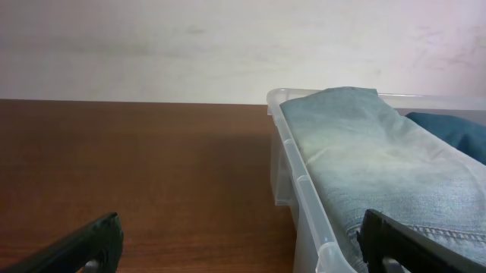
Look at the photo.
the denim at (x=383, y=167) from gripper fingertips ... 17.9 cm
